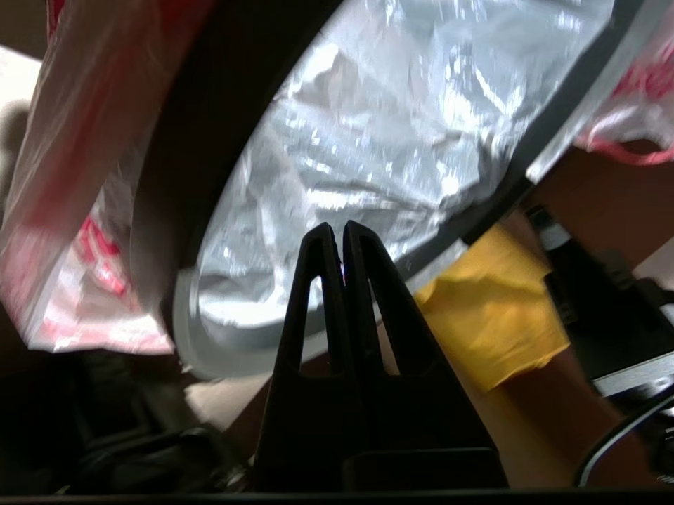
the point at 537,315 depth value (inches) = 30
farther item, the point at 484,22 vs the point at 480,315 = point at 480,315
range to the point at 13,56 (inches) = 12
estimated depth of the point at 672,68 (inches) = 16
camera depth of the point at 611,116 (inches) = 16
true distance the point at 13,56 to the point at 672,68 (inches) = 21
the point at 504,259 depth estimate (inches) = 32
